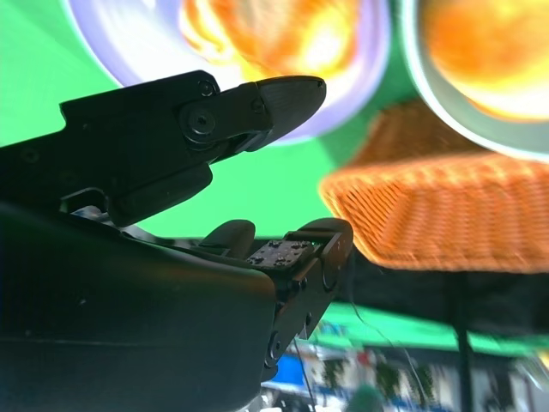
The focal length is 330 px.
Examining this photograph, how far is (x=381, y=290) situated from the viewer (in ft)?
2.494

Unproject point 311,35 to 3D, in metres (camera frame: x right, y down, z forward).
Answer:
(0.022, -0.111, 0.216)

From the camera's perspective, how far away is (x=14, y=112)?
34.5cm

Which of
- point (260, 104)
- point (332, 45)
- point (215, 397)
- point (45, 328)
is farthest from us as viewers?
point (332, 45)

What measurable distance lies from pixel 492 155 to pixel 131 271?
0.625ft

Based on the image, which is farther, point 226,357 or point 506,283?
point 506,283

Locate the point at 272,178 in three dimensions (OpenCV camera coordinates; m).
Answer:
(-0.007, -0.032, 0.404)

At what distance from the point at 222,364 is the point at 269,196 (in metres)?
0.360

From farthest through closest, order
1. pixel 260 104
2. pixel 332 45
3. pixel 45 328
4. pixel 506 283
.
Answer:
1. pixel 506 283
2. pixel 332 45
3. pixel 260 104
4. pixel 45 328

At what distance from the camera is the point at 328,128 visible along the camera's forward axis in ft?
0.927

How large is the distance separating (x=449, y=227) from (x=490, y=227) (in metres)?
0.036

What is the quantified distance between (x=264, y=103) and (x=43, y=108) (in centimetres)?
32.1

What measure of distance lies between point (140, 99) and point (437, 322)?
0.772 meters

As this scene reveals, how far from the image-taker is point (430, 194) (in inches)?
13.74

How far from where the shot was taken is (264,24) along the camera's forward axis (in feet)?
0.702

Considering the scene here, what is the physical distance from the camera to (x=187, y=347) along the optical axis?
8.2 cm

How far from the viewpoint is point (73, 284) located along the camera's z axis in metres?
0.065

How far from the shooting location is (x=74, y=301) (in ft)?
0.213

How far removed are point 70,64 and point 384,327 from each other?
0.772m

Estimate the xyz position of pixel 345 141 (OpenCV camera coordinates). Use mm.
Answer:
(65, -62, 322)

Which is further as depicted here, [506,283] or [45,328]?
[506,283]

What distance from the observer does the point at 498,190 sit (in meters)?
0.323

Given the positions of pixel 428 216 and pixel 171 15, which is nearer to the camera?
pixel 171 15
